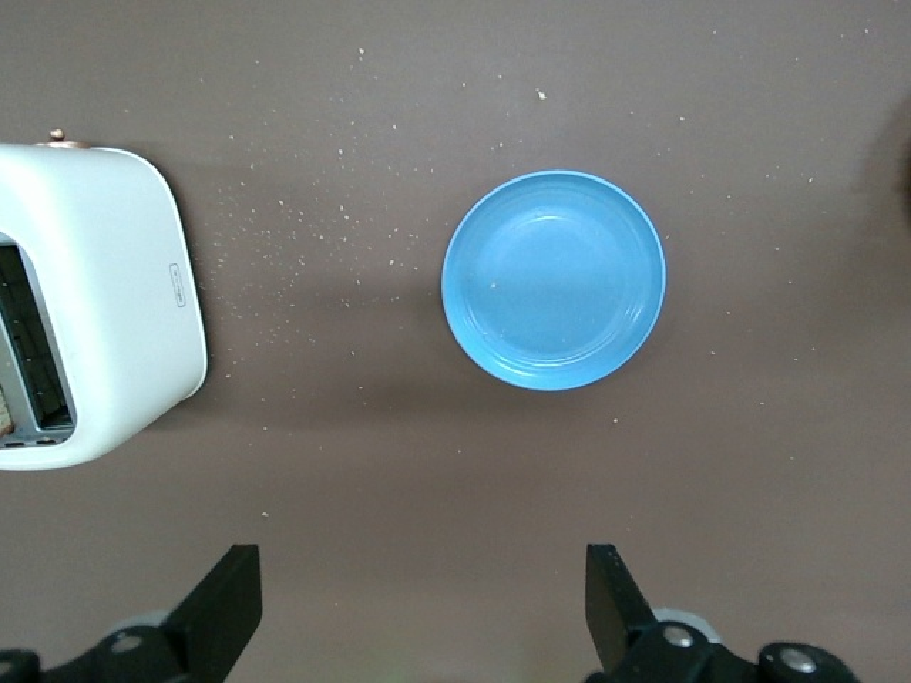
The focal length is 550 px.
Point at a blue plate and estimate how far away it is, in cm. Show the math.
Pixel: (555, 259)
Opposite edges: (441, 280), (665, 280)
Size in pixels = 665 - 441 = 224 px
Actual size ≈ 19.8 cm
Distance = focal length × actual size / size in pixels = 550 × 19.8 / 224 = 48.6 cm
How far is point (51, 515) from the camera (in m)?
0.591
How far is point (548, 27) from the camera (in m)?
0.451
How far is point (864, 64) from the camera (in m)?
0.457
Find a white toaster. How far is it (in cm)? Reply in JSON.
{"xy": [103, 342], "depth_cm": 37.6}
